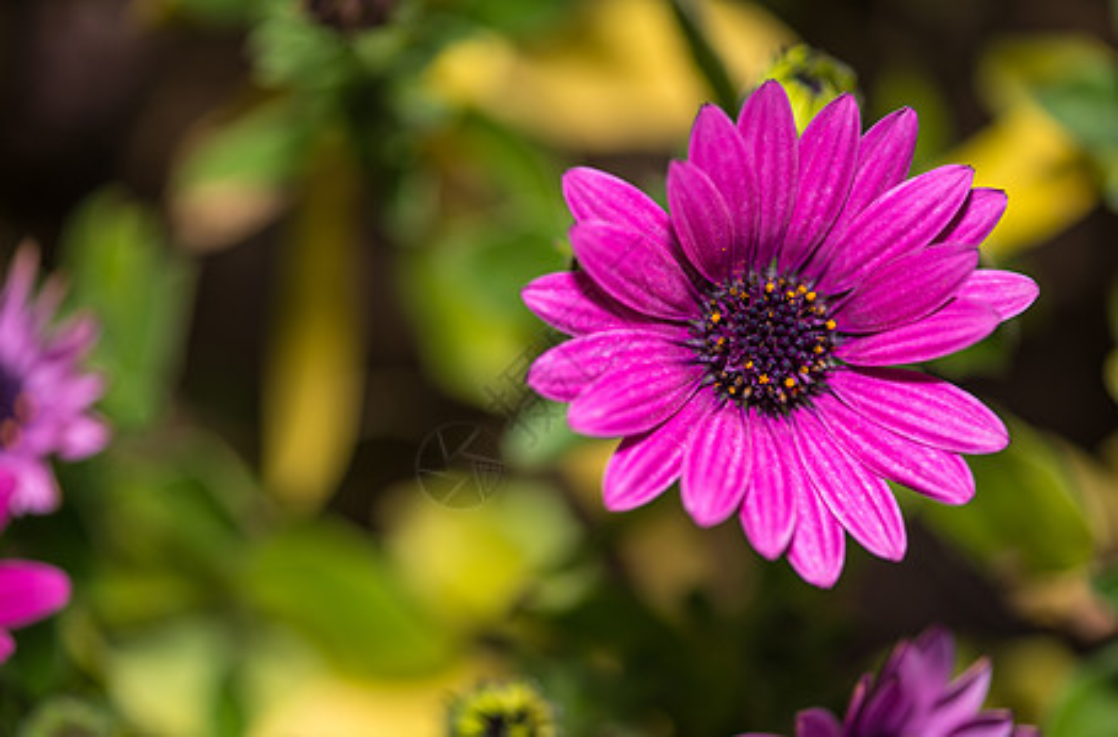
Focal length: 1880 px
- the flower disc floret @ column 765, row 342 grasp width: 1.5 centimetres.
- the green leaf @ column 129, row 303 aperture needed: 1.6 centimetres.
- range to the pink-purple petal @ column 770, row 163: 18.0 centimetres.
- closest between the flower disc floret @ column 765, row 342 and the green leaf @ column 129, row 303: The flower disc floret.
